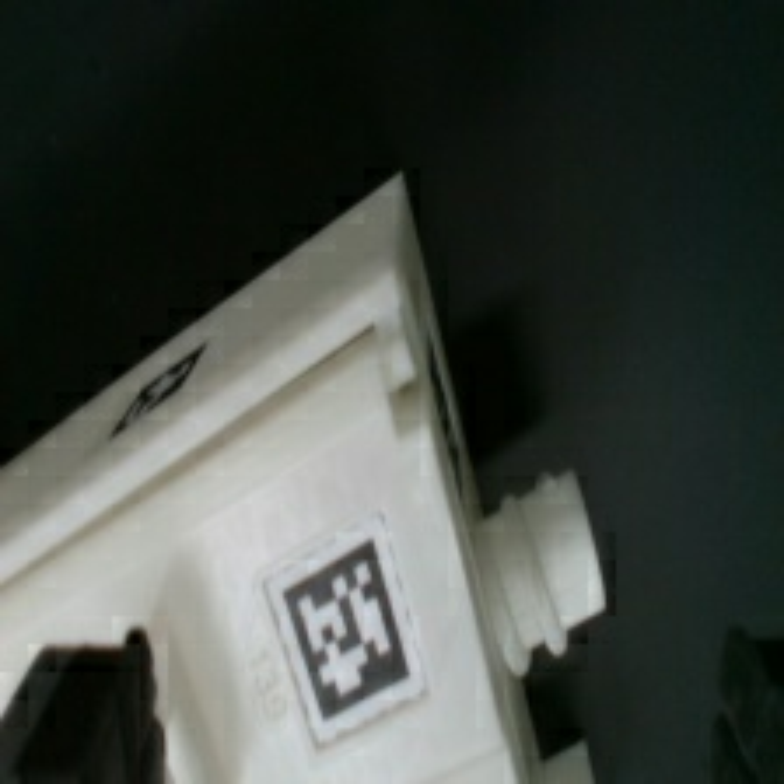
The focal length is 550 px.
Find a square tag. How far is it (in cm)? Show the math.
Pixel: (341, 614)
Edges: (289, 649), (409, 611)
Apparent span = √((409 - 289)² + (649 - 611)²) = 126 px
Real span ≈ 2.5 cm
Depth = focal length × real span / apparent span = 550 × 2.5 / 126 = 10.9 cm
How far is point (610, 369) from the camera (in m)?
0.157
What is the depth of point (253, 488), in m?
0.107
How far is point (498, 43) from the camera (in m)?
0.141
